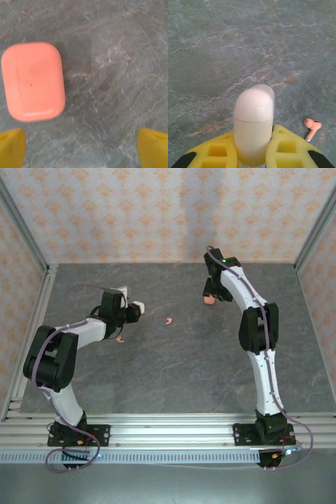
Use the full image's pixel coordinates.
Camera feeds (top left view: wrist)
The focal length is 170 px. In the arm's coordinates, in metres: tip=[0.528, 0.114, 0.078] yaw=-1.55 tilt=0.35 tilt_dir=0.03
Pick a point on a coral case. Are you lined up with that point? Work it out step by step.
Coral case: at (33, 82)
Going straight down, the gripper lands at: (80, 106)
Error right in the image ≈ -0.034 m
Error up in the image ≈ 0.025 m
Image right, in the arm's axes = (cos(yaw), sin(yaw)) = (cos(-1.55), sin(-1.55)) = (0.021, -1.000)
Image up, in the arm's axes = (-sin(yaw), cos(yaw)) = (1.000, 0.021)
Move = error right × image right + error up × image up = -0.034 × (0.021, -1.000) + 0.025 × (1.000, 0.021) = (0.024, 0.035) m
New position = tip + move = (0.528, 0.114) + (0.024, 0.035) = (0.552, 0.149) m
Length of the move = √(0.024² + 0.035²) = 0.042 m
Lined up (within 0.02 m)? 0.042 ≥ 0.02, so no
